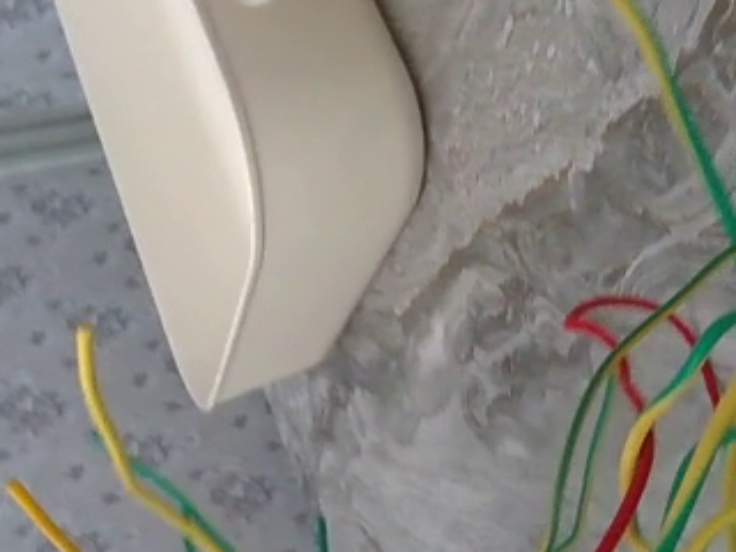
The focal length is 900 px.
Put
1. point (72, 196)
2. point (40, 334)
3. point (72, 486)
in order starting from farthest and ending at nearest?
1. point (72, 196)
2. point (40, 334)
3. point (72, 486)

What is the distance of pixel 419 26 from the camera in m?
0.334

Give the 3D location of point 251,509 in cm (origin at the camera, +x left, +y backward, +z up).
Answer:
(9.0, -70.3, -18.2)

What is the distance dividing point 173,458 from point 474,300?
432mm

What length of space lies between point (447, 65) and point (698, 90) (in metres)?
0.122

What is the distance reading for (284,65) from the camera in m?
0.313

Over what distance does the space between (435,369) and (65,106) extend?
539mm

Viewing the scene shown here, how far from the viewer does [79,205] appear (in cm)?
79.6

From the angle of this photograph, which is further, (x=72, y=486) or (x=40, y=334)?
(x=40, y=334)

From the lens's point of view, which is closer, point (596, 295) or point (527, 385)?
point (596, 295)

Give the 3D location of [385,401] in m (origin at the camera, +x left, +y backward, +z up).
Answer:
(-0.009, -0.457, -0.064)

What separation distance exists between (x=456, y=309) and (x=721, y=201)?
0.526 feet

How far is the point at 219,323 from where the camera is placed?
52.9 cm

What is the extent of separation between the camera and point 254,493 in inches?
27.94

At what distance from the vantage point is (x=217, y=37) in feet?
1.014

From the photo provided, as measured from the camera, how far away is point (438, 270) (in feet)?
1.204

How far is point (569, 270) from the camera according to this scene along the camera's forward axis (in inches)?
11.14

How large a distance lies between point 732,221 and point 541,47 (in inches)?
3.46

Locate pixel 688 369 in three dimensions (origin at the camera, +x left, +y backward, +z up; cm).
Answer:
(-8.6, -23.5, -2.5)

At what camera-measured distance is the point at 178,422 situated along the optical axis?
0.724 metres

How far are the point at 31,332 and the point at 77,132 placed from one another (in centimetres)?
18.8

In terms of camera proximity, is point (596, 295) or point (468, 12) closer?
point (596, 295)

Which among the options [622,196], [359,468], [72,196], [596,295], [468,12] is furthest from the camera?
[72,196]
